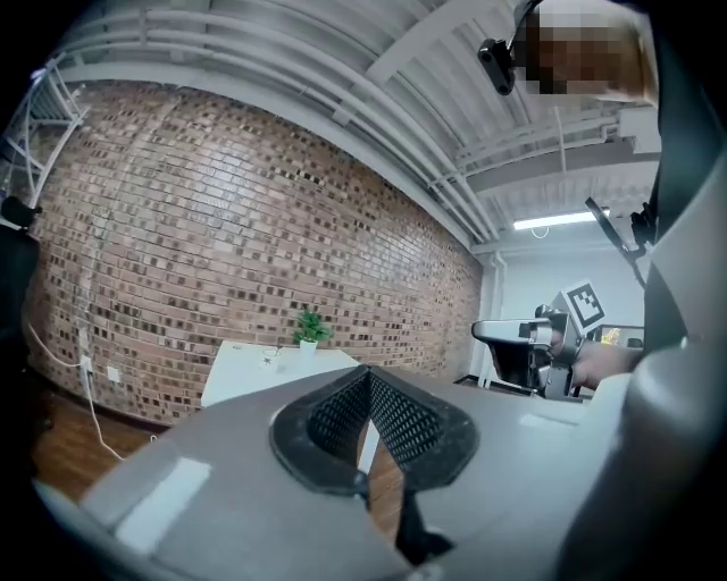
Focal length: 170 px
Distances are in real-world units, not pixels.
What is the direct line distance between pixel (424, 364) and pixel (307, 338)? Looks like 62.3 inches.
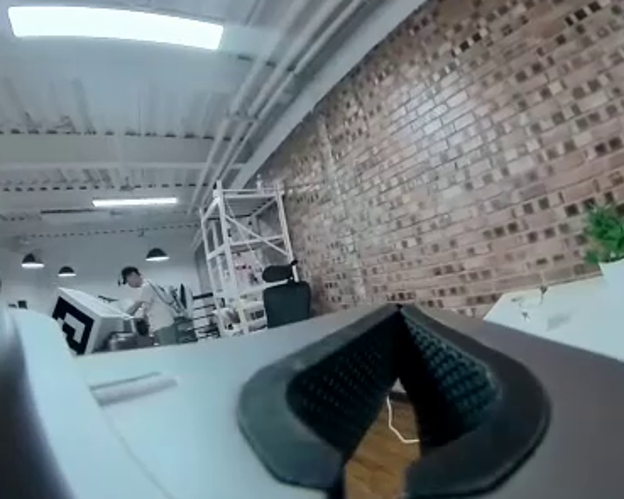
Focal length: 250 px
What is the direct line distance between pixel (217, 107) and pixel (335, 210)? Looks like 77.6 inches.
